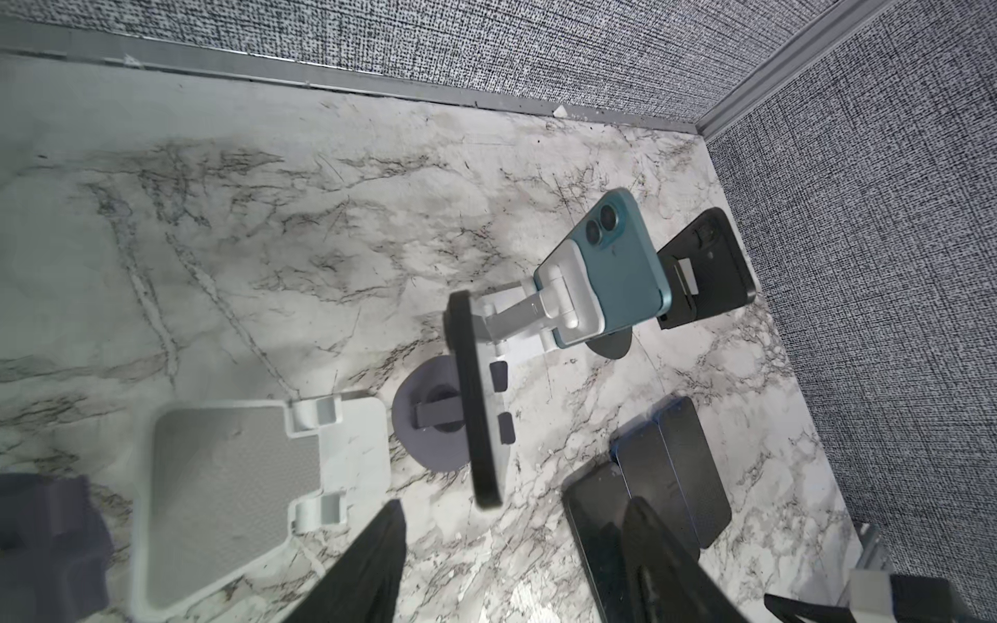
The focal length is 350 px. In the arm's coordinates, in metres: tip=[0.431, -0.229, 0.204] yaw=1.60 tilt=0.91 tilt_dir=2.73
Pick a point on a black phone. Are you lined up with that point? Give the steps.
Black phone: pixel (704, 262)
Where the gripper would land if lowered vertically: (484, 512)
Offset right in the image ≈ 0.203 m
Offset up in the image ≈ 0.145 m
Image right, in the arm's axes = (cos(yaw), sin(yaw)) = (cos(1.60), sin(1.60)) = (-0.029, 1.000)
Image up, in the arm's axes = (-sin(yaw), cos(yaw)) = (-1.000, -0.029)
Move = offset right × image right + offset up × image up = 0.203 × (-0.029, 1.000) + 0.145 × (-1.000, -0.029) = (-0.151, 0.199) m
Target = tip + move = (0.431, -0.229) + (-0.151, 0.199) = (0.280, -0.030) m
Length of the move = √((-0.151)² + 0.199²) = 0.250 m
Lined up (within 0.02 m)? 0.250 ≥ 0.02, so no
